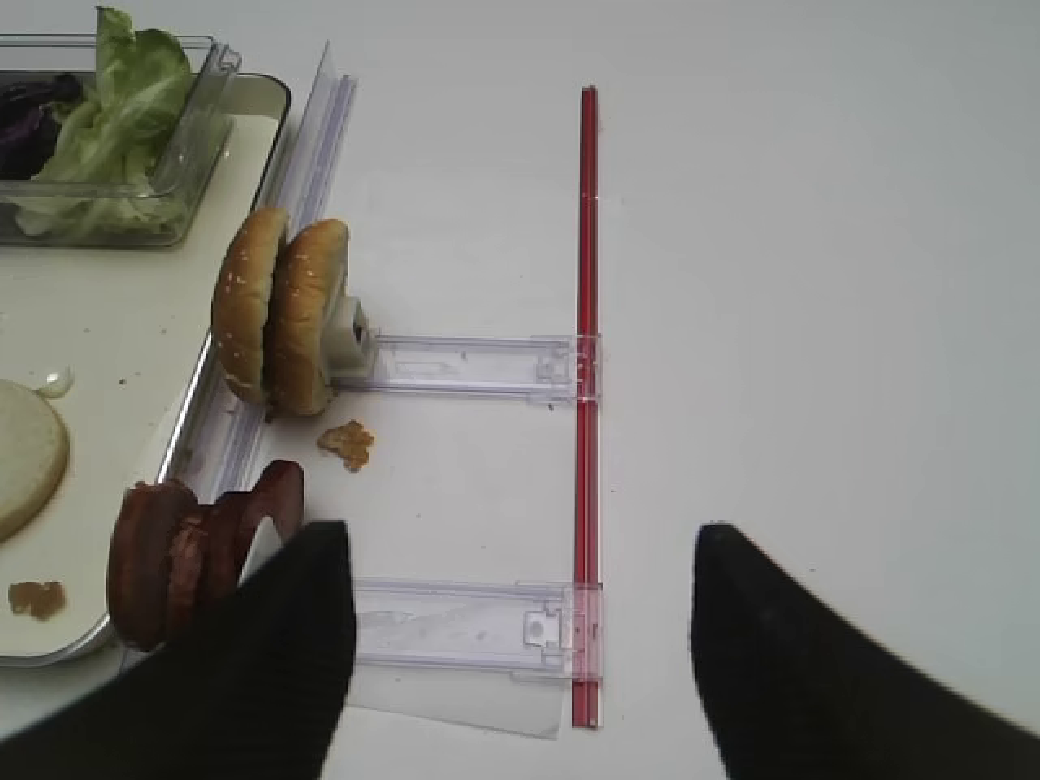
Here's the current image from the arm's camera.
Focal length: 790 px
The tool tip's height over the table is 0.21 meters.
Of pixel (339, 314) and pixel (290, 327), pixel (339, 314) is lower.
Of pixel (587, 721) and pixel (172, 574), pixel (587, 721) is lower.
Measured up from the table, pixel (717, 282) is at 0.00 meters.
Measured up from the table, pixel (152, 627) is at 0.05 meters.
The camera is 0.33 meters above the table.
